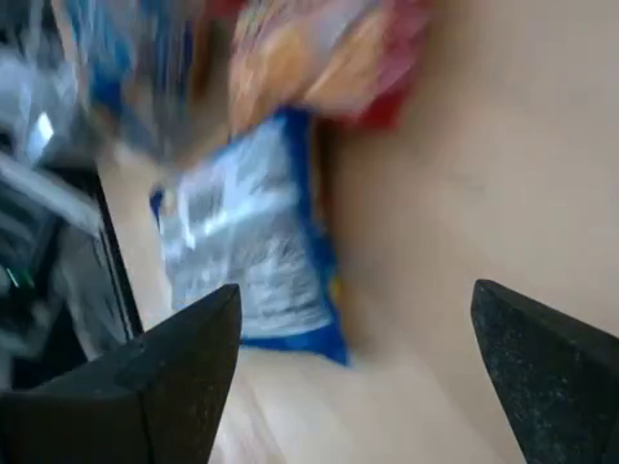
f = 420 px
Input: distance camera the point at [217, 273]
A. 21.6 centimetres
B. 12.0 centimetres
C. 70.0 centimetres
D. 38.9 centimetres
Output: A.
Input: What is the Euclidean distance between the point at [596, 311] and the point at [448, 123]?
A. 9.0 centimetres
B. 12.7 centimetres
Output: A.
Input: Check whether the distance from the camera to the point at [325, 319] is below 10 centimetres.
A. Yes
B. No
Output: B.
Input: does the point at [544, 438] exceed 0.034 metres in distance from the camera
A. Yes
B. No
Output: A.
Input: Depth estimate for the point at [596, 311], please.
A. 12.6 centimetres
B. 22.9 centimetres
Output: A.
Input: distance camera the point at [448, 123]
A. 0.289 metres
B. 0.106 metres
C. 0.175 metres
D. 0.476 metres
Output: C.
